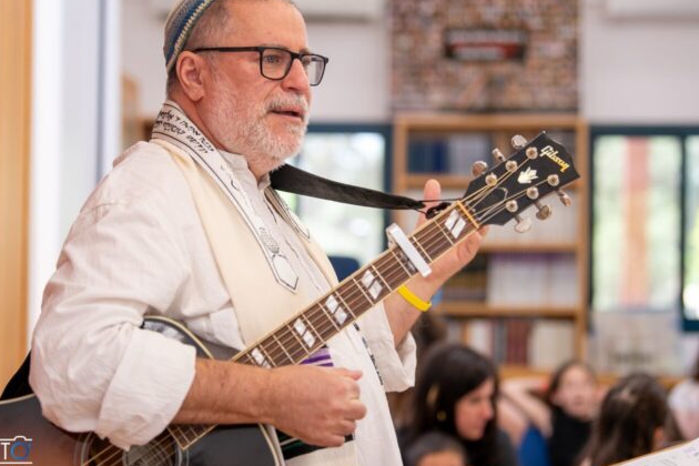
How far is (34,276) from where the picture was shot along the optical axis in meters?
2.94

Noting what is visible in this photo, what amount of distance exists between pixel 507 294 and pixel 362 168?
1.15 metres

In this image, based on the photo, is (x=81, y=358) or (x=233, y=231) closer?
(x=81, y=358)

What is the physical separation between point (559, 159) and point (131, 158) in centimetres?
66

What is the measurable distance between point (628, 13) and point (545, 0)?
0.49 meters

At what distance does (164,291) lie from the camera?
147 centimetres

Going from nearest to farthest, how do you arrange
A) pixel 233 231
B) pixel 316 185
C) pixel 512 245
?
1. pixel 233 231
2. pixel 316 185
3. pixel 512 245

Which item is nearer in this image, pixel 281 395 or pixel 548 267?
pixel 281 395

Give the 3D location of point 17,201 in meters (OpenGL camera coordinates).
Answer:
(-0.86, 0.08, -2.81)

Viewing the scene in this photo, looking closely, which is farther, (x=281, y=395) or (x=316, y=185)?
(x=316, y=185)

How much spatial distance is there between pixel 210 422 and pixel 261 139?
0.48m

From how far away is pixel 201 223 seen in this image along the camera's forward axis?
1.58 meters

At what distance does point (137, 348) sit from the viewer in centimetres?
137

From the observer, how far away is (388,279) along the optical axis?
1617mm

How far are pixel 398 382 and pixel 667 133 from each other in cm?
505

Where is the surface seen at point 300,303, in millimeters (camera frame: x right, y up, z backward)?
(-75, -107, -1666)

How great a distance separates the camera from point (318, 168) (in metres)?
6.56

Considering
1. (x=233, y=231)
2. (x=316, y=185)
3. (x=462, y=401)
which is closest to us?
(x=233, y=231)

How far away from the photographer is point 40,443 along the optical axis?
1.49 m

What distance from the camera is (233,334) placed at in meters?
1.55

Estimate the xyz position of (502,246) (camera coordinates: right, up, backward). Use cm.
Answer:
(86, -8, -619)

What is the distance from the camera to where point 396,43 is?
21.0 feet

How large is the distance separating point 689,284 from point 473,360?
11.6ft
